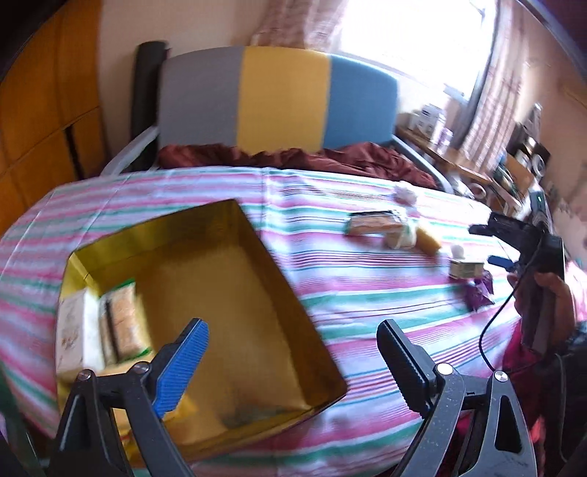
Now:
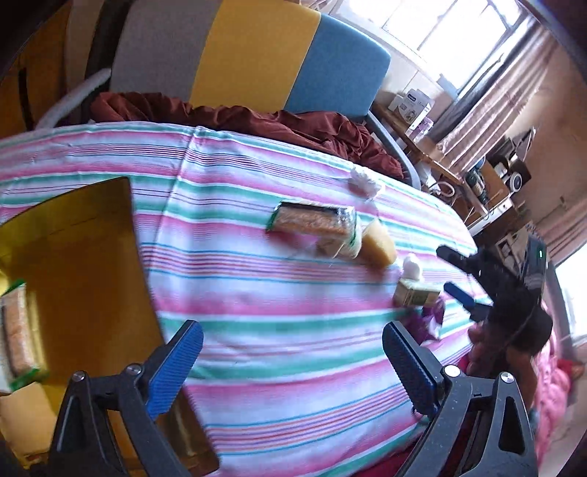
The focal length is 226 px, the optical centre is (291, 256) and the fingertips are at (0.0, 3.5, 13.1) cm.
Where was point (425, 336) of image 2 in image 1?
[480, 300]
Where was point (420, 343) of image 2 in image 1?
[477, 309]
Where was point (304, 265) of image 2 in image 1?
[377, 256]
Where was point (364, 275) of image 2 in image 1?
[422, 261]
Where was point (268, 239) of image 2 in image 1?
[347, 240]
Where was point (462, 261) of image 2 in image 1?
[485, 228]
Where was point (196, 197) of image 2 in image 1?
[284, 217]
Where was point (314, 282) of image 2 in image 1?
[387, 267]
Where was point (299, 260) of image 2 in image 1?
[373, 253]
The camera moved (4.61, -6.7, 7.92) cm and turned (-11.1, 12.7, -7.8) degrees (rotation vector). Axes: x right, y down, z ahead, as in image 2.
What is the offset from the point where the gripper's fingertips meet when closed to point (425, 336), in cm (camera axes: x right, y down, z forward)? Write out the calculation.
Match in image 1: (480, 300)
Lens distortion: too large to triangulate
Depth ~ 27.3 cm
Right of the camera ~ 19.6 cm
Down from the camera ~ 11.7 cm
From the fingertips = (right, down, depth) - fingertips = (19.6, 11.7, 27.3) - (0.0, 3.5, 13.1) = (19.6, 8.2, 14.2) cm
If I closed now, would that point be between the fingertips? no
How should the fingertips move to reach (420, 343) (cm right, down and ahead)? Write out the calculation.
Match in image 1: (477, 309)
Lens distortion: too large to triangulate
Depth ~ 27.4 cm
Right of the camera ~ 19.0 cm
Down from the camera ~ 12.8 cm
From the fingertips = (right, down, depth) - fingertips = (19.0, 12.8, 27.4) - (0.0, 3.5, 13.1) = (19.0, 9.3, 14.3) cm
If I closed now, would that point be between the fingertips? no
